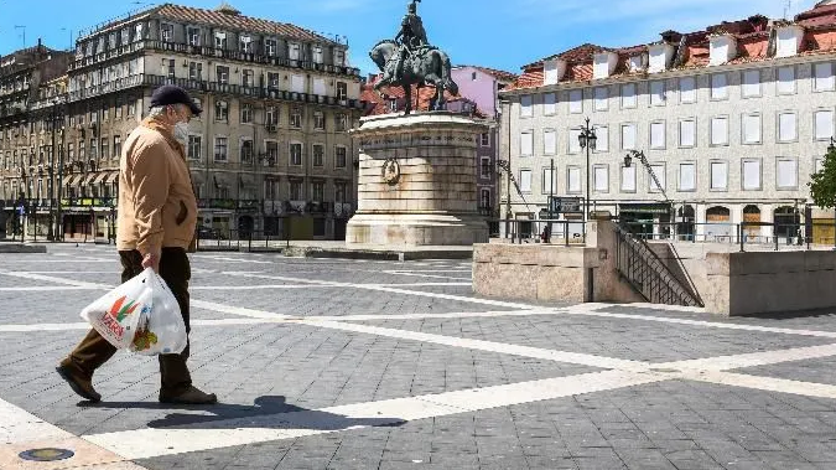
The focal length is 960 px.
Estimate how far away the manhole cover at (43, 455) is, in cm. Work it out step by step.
Endpoints: (18, 454), (74, 454)
Physical size ≈ 28.4 cm
Size in the image = 74 − 18 = 56 px
Depth = focal length × physical size / size in the image = 960 × 28.4 / 56 = 486.9 cm
